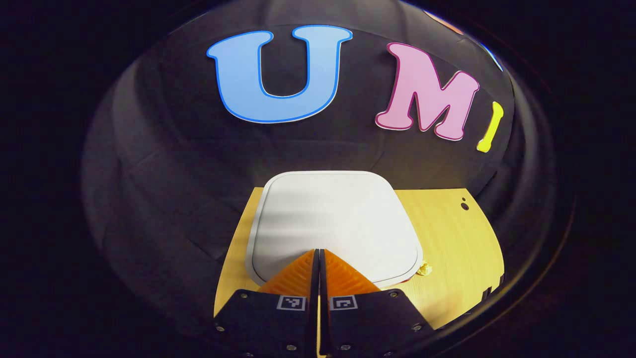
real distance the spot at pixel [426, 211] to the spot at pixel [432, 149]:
291 mm
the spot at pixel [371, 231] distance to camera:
181 mm
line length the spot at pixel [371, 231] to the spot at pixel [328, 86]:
348 mm
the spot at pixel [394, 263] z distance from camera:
143 mm
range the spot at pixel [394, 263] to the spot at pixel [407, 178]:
537 mm
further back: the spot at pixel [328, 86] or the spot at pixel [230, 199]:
the spot at pixel [230, 199]
